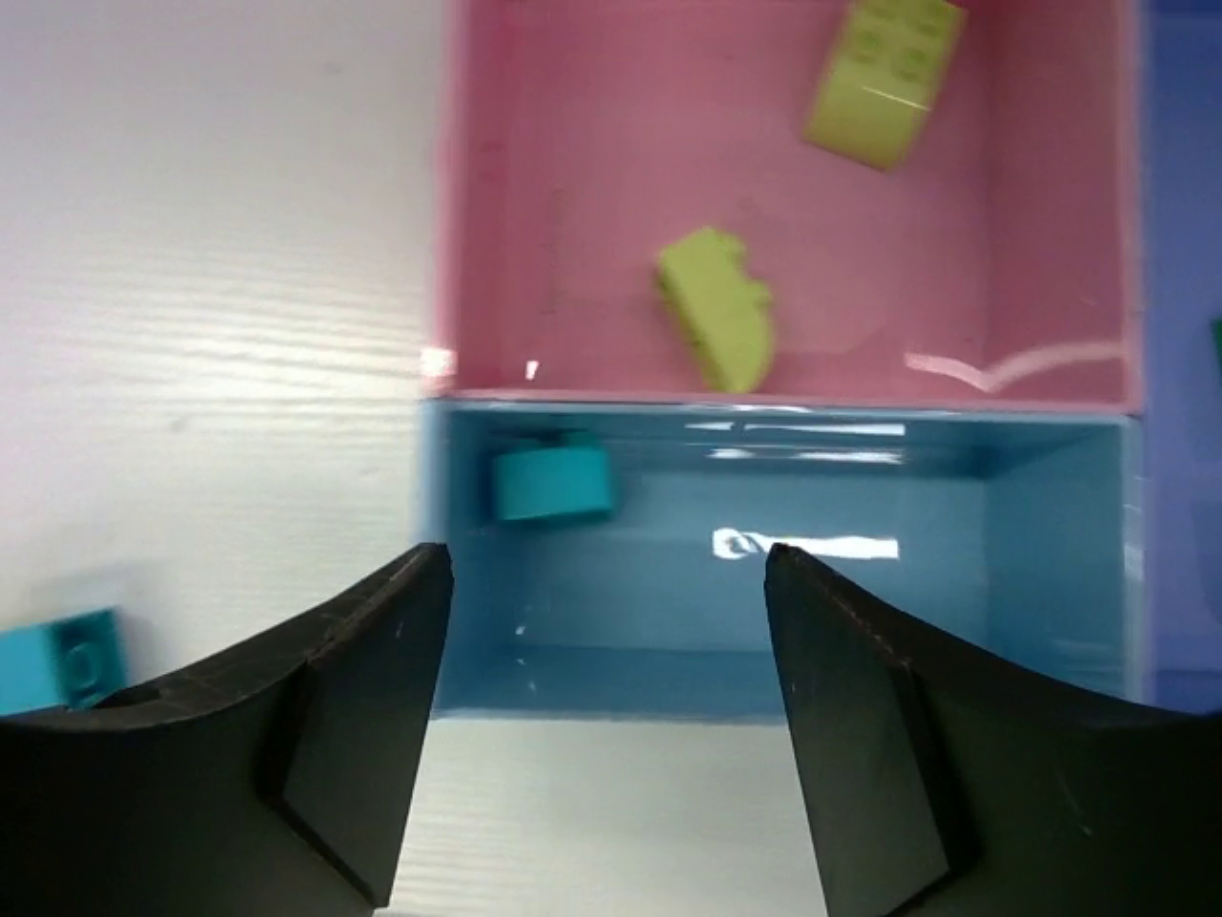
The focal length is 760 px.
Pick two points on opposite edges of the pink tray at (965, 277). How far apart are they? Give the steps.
Real span: about 16.3 cm
Opposite edges: (447, 205), (1135, 205)
Apparent span = 1135 - 447 = 688 px
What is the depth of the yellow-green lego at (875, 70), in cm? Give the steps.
Real span: about 3.3 cm
Opposite edges: (833, 54), (936, 95)
Apparent span = sqrt((936 - 833)^2 + (95 - 54)^2) = 111 px
Depth = focal length * real span / apparent span = 760 * 3.3 / 111 = 22.6 cm
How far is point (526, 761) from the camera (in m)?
0.24
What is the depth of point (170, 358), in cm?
24.7
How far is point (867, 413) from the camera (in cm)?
17.3
